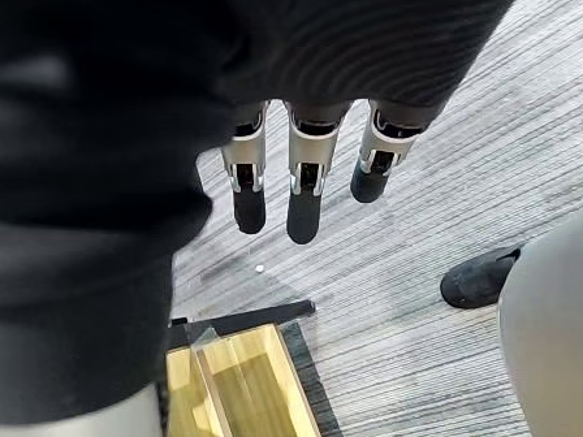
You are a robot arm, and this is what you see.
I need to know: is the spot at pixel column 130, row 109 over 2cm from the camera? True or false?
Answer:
true
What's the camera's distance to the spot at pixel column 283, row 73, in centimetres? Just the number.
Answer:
7.2
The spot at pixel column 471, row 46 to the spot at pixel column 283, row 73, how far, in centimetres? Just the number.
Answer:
3.7
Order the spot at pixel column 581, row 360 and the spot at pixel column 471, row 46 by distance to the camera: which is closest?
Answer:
spot at pixel column 471, row 46
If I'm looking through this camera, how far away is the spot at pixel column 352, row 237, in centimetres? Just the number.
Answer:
64.0
